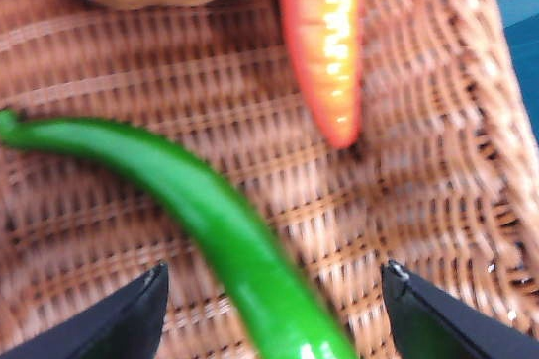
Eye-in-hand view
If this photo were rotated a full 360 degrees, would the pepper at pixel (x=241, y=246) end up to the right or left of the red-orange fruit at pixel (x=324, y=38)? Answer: Left
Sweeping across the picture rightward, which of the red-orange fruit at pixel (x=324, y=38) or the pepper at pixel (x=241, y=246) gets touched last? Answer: The red-orange fruit
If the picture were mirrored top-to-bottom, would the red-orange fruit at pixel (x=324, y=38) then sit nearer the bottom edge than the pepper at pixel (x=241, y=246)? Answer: Yes
